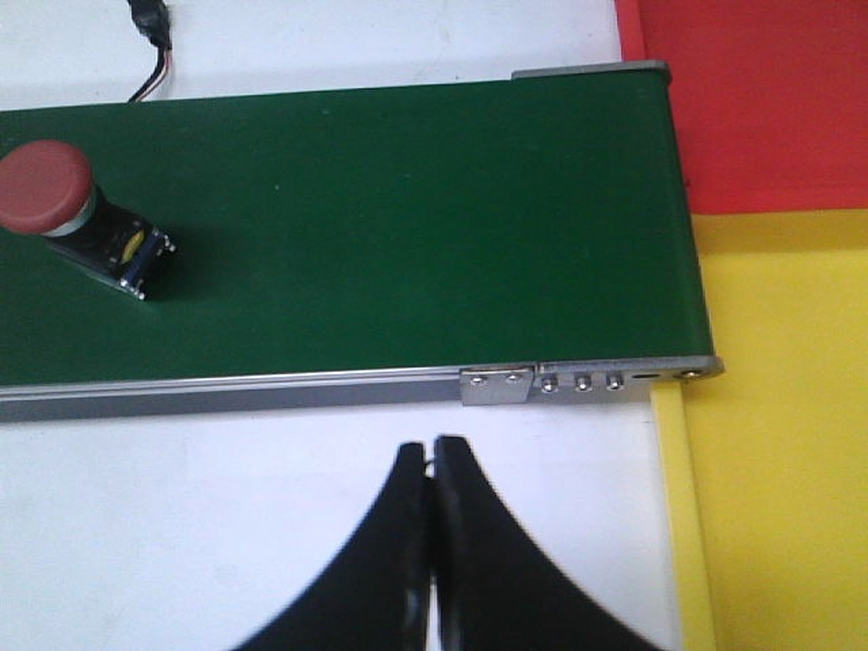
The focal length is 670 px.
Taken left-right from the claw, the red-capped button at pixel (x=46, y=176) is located 0.141 metres to the left.
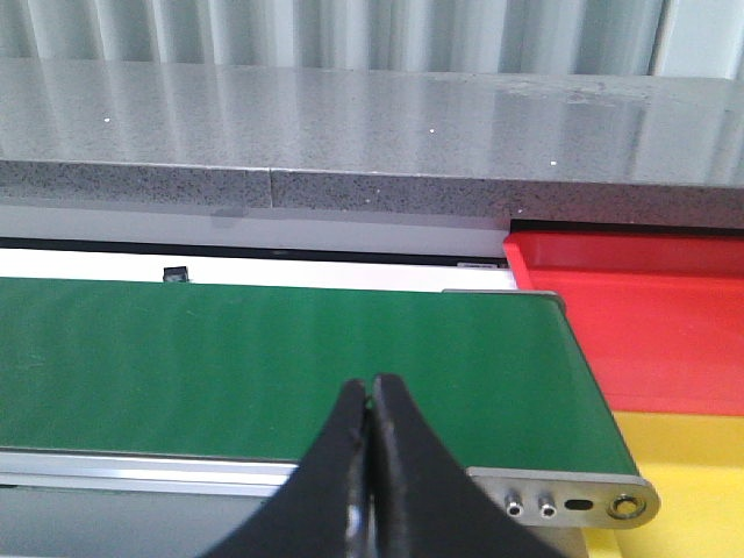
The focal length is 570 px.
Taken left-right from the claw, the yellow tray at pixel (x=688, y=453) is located 0.180 metres to the right.
